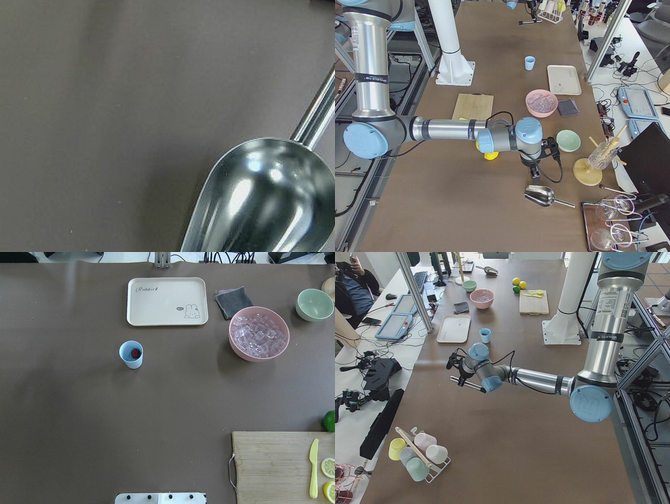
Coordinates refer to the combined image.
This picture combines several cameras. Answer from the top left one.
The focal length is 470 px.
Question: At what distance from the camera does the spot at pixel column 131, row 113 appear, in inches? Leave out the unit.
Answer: 14.9

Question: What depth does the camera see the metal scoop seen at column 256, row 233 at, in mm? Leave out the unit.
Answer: 344

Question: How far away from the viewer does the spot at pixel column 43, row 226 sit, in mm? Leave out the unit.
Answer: 359

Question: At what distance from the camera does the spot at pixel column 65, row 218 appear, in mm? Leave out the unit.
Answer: 361

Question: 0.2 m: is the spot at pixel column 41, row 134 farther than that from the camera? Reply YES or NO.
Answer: YES

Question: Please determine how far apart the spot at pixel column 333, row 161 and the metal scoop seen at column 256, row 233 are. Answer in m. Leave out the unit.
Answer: 0.091

